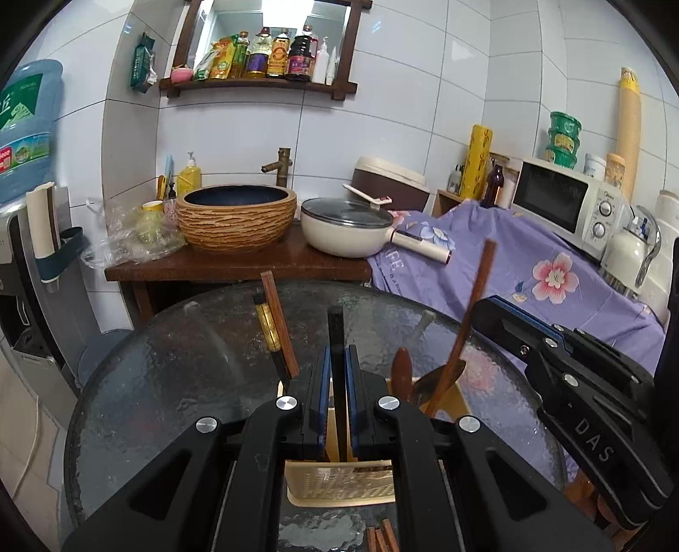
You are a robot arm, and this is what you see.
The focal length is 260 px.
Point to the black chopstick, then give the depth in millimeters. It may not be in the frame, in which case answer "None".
(336, 336), 114 millimetres
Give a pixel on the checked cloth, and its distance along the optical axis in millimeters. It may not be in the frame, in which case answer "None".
None
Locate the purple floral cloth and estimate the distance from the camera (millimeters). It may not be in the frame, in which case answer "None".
(509, 272), 714 millimetres
